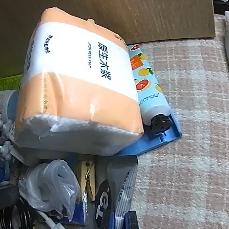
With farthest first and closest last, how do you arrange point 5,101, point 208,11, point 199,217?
1. point 5,101
2. point 208,11
3. point 199,217

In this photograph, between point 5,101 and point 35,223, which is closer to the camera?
point 35,223

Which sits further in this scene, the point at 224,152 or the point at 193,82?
the point at 193,82

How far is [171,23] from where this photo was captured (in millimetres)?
205

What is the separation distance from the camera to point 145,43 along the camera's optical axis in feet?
0.787

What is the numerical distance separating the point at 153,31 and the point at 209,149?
5.51 inches

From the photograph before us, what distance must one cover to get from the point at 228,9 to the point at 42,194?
0.986 feet

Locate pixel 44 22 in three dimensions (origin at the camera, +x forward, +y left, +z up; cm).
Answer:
(15.3, 5.6, 7.8)

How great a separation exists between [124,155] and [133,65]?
0.102 m

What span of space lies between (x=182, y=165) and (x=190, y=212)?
43 millimetres

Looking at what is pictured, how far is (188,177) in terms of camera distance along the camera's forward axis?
170 millimetres

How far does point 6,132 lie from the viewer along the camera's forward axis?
0.236 m

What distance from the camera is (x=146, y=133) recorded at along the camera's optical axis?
194 mm

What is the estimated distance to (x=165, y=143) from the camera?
0.612 ft

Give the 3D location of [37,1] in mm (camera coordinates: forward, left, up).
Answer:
(196, 82, 130)

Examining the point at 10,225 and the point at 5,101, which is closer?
the point at 10,225

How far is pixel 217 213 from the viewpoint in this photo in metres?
0.148

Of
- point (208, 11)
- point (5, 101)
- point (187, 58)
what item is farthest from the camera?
point (5, 101)

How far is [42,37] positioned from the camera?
144 mm

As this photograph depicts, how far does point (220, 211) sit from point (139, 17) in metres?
0.206

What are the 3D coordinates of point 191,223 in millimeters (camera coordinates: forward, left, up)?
(153, -68, -91)

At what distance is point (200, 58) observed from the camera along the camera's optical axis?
20.8cm

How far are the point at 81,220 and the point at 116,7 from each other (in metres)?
0.213
